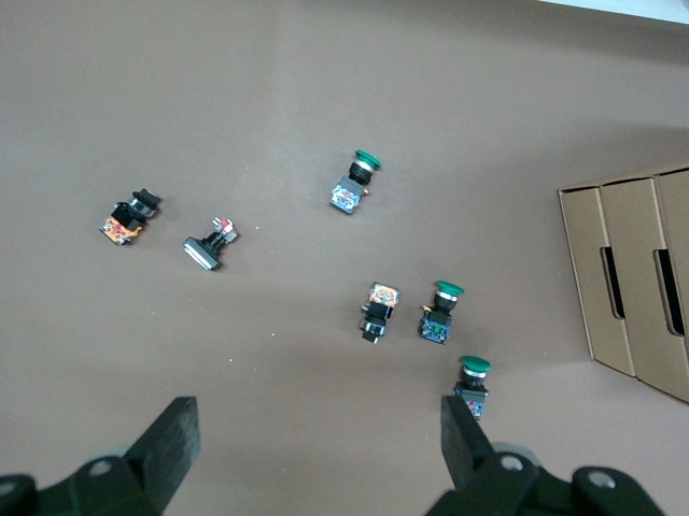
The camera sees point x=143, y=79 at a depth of 53.8 cm.
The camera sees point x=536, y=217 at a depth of 56.0 cm.
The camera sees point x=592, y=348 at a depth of 56.6 cm.
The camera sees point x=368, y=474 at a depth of 57.5 cm.
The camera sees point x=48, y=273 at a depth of 54.9 cm.
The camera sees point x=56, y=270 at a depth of 54.9 cm.
